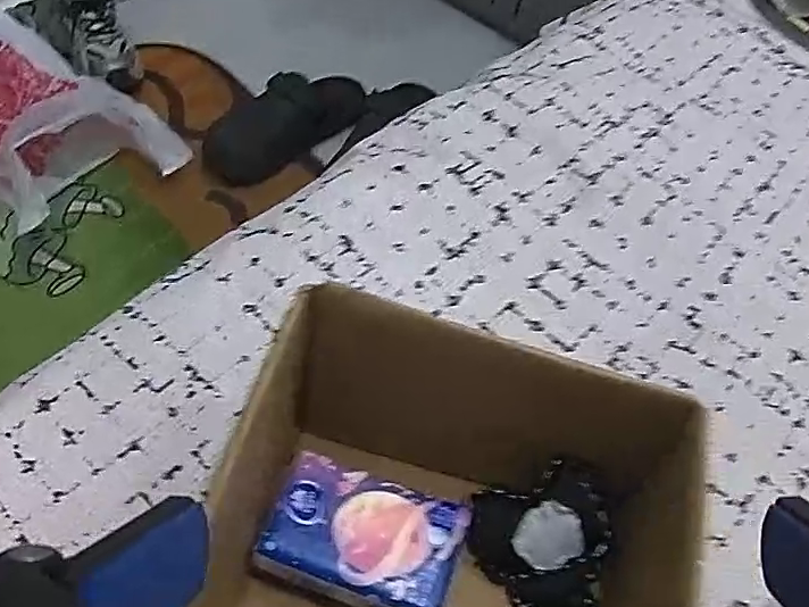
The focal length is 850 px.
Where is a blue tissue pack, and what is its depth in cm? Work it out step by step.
Position in the image: (367, 541)
Endpoints: (272, 508), (453, 570)
Size in the image = sqrt((453 - 272)**2 + (570 - 508)**2) = 191 px
Actual size ~ 7.2 cm
Depth = focal length * actual size / size in the image = 850 * 7.2 / 191 = 32.0 cm
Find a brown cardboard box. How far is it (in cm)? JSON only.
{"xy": [442, 408], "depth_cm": 32.8}
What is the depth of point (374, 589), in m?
0.29
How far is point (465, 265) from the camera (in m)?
0.45
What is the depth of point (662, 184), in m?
0.53
